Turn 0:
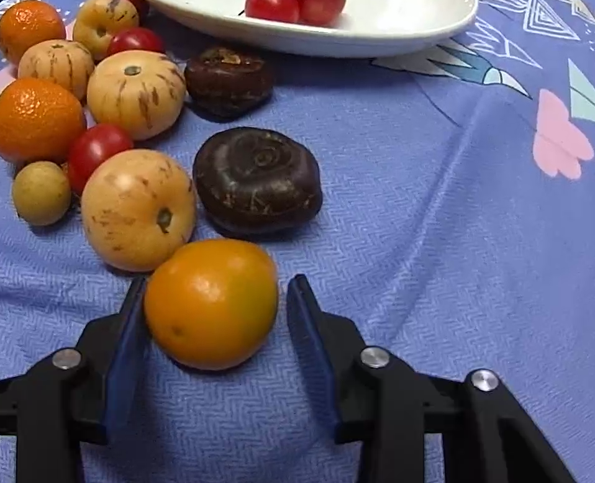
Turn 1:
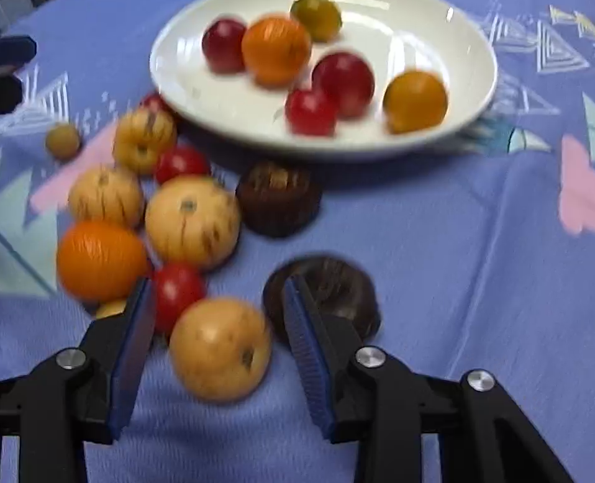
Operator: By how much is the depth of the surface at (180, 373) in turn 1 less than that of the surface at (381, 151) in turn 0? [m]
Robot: 0.034 m
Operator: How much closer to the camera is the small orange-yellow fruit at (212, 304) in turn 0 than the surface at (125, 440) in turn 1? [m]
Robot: 0.038 m
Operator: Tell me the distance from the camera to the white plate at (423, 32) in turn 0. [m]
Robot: 0.163 m
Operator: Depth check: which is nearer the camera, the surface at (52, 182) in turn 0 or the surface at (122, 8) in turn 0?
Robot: The surface at (52, 182) in turn 0
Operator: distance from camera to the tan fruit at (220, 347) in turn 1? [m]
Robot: 0.129 m
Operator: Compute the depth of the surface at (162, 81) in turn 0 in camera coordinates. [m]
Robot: 0.141 m
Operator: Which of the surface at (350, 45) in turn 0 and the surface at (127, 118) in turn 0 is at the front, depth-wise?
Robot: The surface at (127, 118) in turn 0
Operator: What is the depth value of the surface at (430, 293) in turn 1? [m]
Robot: 0.170 m
